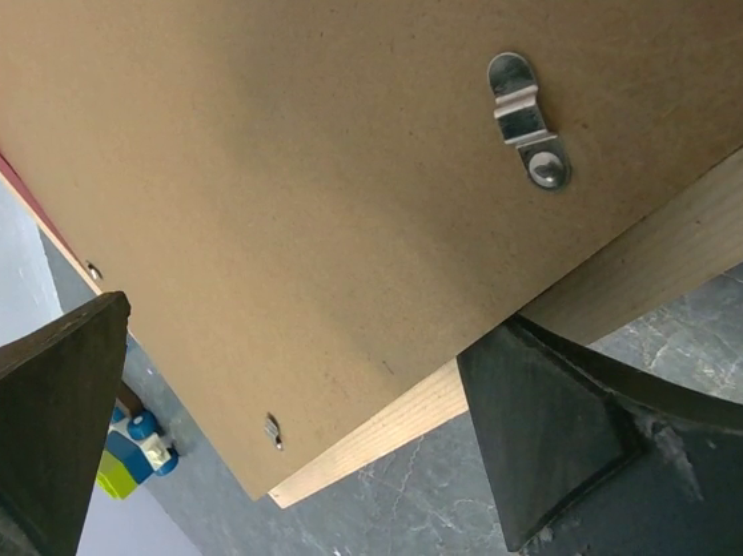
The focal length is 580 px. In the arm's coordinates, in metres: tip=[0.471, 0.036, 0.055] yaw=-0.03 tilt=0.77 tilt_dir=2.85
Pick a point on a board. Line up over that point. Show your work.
Board: pixel (231, 67)
Where the gripper would land: (351, 256)
Offset right in the picture ≈ -0.049 m
Offset up in the picture ≈ 0.041 m
Picture right, in the arm's axes = (cos(yaw), sin(yaw)) = (cos(-0.03), sin(-0.03)) = (1.000, -0.030)
Picture up, in the arm's axes = (-sin(yaw), cos(yaw)) = (0.030, 1.000)
Move = offset right × picture right + offset up × picture up = -0.049 × (1.000, -0.030) + 0.041 × (0.030, 1.000) = (-0.048, 0.042) m
Target = tip + move = (0.471, 0.036) + (-0.048, 0.042) = (0.423, 0.078) m
Length of the move = √((-0.048)² + 0.042²) = 0.064 m
Lined up already (within 0.02 m)? 0.064 ≥ 0.02, so no
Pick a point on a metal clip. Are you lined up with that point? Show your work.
Metal clip: pixel (513, 83)
Where the gripper would land: (351, 256)
Offset right in the picture ≈ 0.033 m
Offset up in the picture ≈ 0.063 m
Picture right, in the arm's axes = (cos(yaw), sin(yaw)) = (cos(-0.03), sin(-0.03)) = (1.000, -0.030)
Picture up, in the arm's axes = (-sin(yaw), cos(yaw)) = (0.030, 1.000)
Move = offset right × picture right + offset up × picture up = 0.033 × (1.000, -0.030) + 0.063 × (0.030, 1.000) = (0.035, 0.062) m
Target = tip + move = (0.471, 0.036) + (0.035, 0.062) = (0.506, 0.098) m
Length of the move = √(0.035² + 0.062²) = 0.071 m
Lined up (within 0.02 m)? 0.071 ≥ 0.02, so no
